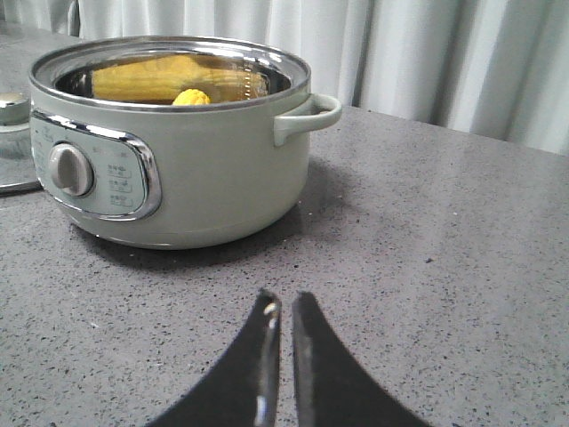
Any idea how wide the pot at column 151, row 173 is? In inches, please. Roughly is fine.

9

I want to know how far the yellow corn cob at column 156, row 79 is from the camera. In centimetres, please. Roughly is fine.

46

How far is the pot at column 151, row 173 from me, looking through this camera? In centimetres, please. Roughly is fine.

31

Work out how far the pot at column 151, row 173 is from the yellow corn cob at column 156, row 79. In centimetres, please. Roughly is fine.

19

